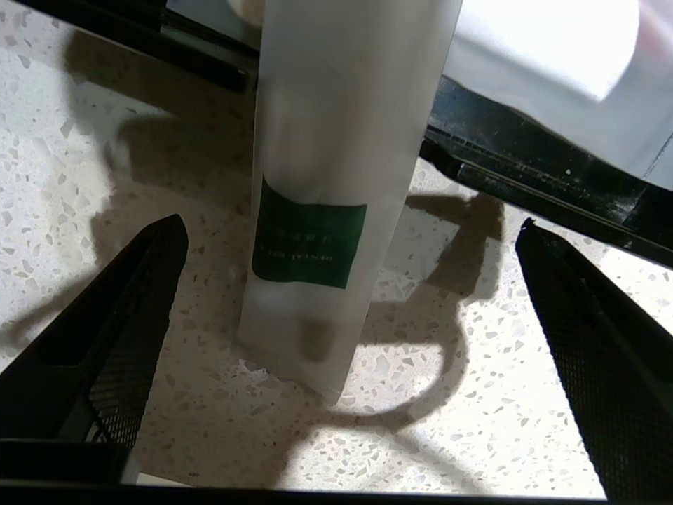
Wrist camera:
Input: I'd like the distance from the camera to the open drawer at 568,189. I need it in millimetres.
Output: about 135 millimetres
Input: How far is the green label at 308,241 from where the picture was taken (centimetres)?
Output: about 10.6 centimetres
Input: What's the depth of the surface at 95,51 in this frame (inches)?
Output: about 4.9 inches
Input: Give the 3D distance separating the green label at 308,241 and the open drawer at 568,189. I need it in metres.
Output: about 0.081 metres
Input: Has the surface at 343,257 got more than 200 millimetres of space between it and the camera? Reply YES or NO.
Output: NO
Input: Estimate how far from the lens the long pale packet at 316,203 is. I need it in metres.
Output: about 0.099 metres
